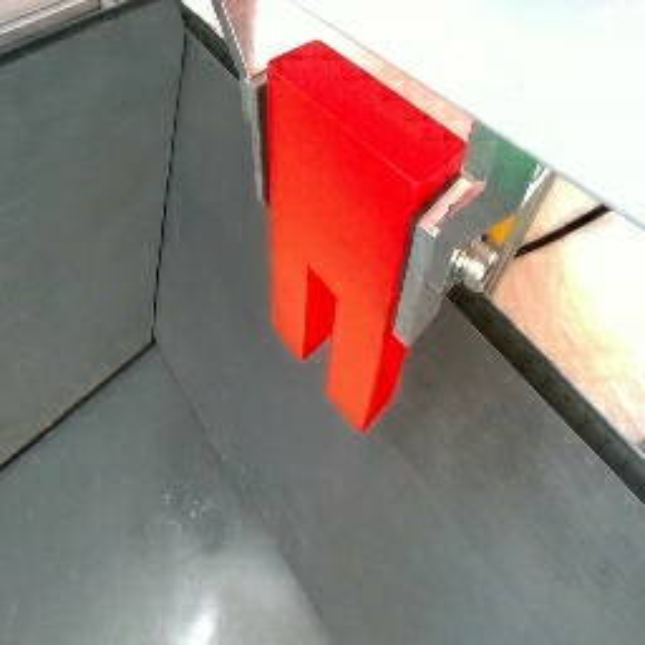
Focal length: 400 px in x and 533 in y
Operator: depth from camera for pixel [34, 41]
Report lengths in meters.
Robot: 0.326
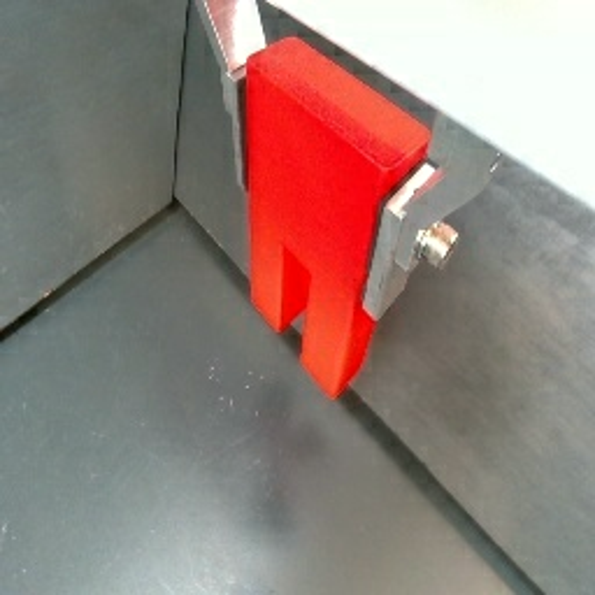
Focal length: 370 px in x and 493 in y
Operator: depth from camera for pixel [49, 224]
Report lengths in meters.
Robot: 0.247
